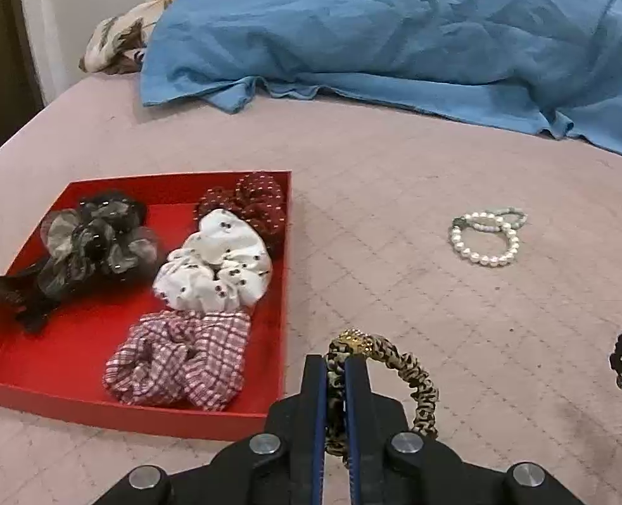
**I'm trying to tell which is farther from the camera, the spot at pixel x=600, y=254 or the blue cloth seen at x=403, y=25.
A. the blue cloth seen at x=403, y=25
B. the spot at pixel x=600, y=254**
A

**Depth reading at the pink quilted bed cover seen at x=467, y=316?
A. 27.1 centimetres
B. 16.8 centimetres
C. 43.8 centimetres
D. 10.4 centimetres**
A

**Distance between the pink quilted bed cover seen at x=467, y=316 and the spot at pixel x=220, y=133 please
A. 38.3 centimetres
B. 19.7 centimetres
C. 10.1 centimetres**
A

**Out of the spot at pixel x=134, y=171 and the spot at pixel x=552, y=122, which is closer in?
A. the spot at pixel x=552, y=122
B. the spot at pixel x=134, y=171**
B

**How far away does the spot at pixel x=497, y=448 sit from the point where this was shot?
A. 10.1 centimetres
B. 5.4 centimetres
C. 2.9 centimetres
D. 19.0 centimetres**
D

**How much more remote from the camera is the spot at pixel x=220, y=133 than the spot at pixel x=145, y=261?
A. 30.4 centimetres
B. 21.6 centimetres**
B

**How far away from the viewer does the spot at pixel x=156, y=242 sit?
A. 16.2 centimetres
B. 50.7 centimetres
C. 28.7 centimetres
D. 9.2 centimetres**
C

